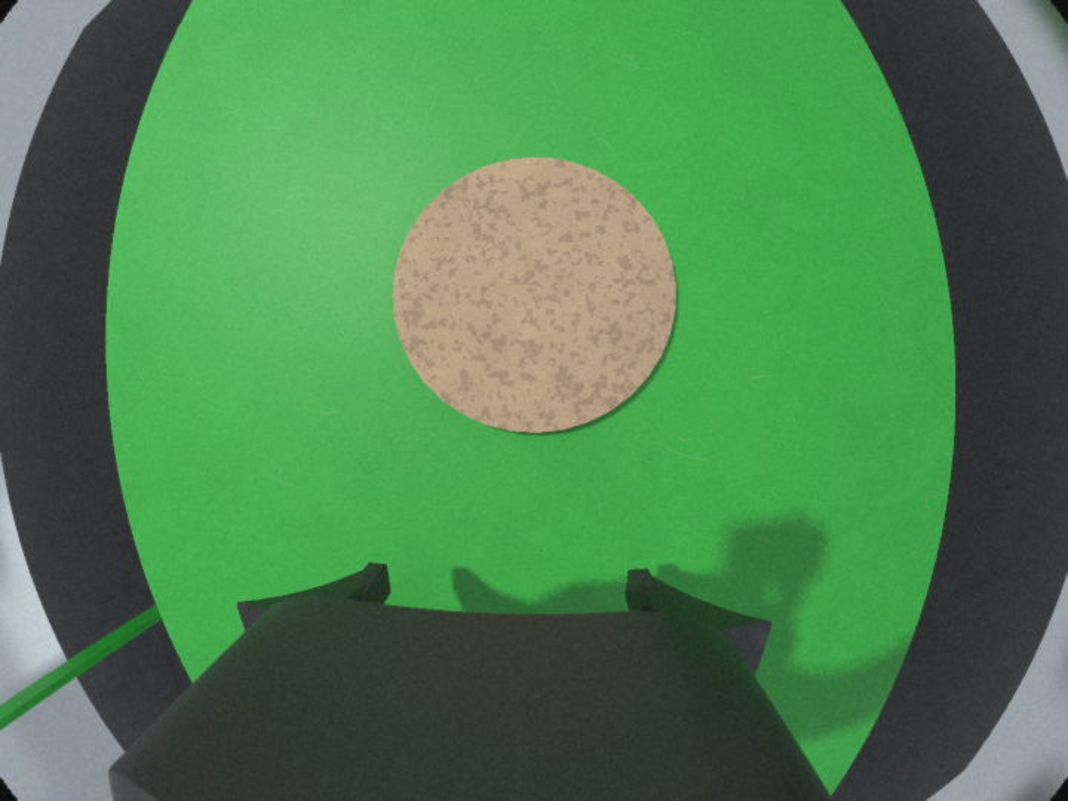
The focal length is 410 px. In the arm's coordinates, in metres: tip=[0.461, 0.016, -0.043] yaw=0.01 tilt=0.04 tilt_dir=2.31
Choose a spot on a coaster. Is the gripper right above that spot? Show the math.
Coaster: at (534, 294)
Spot straight below the gripper: (513, 543)
Error right in the image ~ 0.008 m
Error up in the image ~ 0.094 m
Image right, in the arm's axes = (cos(yaw), sin(yaw)) = (cos(0.01), sin(0.01)) = (1.000, 0.010)
Image up, in the arm's axes = (-sin(yaw), cos(yaw)) = (-0.010, 1.000)
Move = error right * image right + error up * image up = 0.008 * (1.000, 0.010) + 0.094 * (-0.010, 1.000) = (0.007, 0.094) m
New position = tip + move = (0.461, 0.016) + (0.007, 0.094) = (0.468, 0.110) m
Length of the move = sqrt(0.007**2 + 0.094**2) = 0.094 m
Lined up (within 0.02 m)? 0.094 >= 0.02, so no
